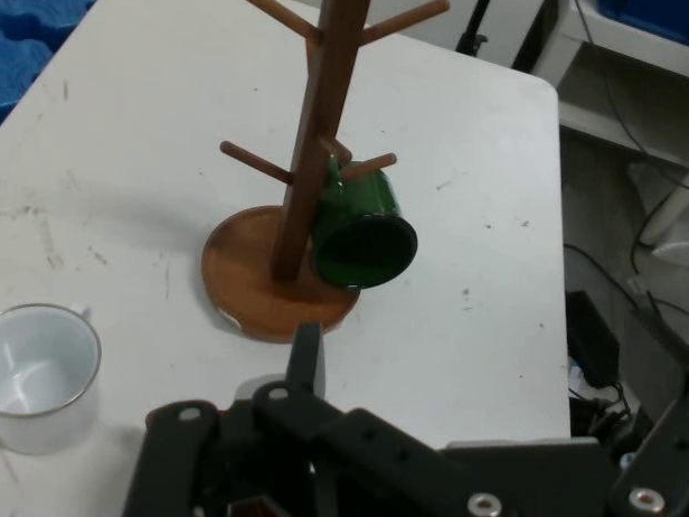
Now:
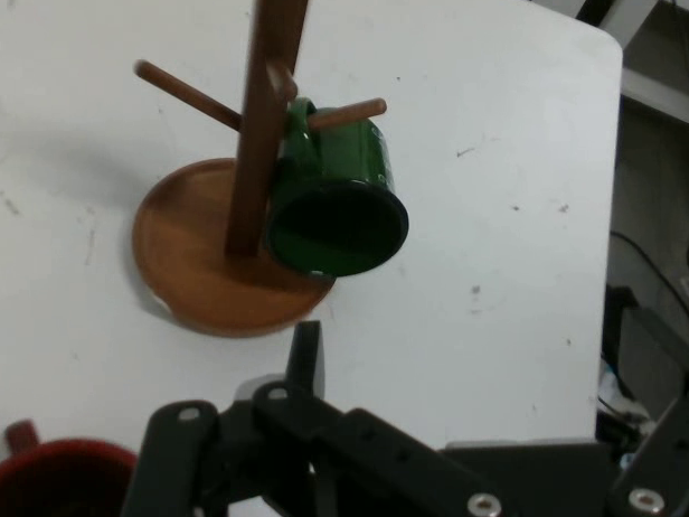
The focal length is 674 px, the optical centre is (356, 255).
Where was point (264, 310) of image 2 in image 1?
[309, 320]
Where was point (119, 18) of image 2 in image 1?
[156, 101]
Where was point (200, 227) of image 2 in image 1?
[251, 261]
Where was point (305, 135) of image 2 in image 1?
[340, 184]
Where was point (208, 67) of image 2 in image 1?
[233, 135]
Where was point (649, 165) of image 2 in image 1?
[589, 182]
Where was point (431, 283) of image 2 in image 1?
[430, 290]
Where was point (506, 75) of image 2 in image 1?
[467, 121]
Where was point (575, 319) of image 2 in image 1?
[544, 309]
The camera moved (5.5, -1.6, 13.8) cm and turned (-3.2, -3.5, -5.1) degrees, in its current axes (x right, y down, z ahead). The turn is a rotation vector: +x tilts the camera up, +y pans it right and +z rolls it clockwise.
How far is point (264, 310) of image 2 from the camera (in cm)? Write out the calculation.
In image 1: (309, 320)
Lens distortion: small
Without the rotation = (309, 320) rotated by (3.2, 3.5, 5.1) degrees = (346, 280)
Shift in x = 346 − 264 = 82 px
Pixels from centre = 346 − 356 = -10 px
Depth = (focal length × move right − pixels from centre × move ahead) / shift = (674 × 5.5 − (-10) × 13.8) / 82 = (3707 − (-138)) / 82 = 3845 / 82 = 46.9 cm
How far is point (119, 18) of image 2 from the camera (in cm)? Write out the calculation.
In image 1: (156, 101)
Lens distortion: small
Without the rotation = (156, 101) rotated by (3.2, 3.5, 5.1) degrees = (213, 48)
Shift in x = 213 − 119 = 94 px
Pixels from centre = 213 − 356 = -143 px
Depth = (focal length × move right − pixels from centre × move ahead) / shift = (674 × 5.5 − (-143) × 13.8) / 94 = (3707 − (-1973.4)) / 94 = 5680.4 / 94 = 60.4 cm
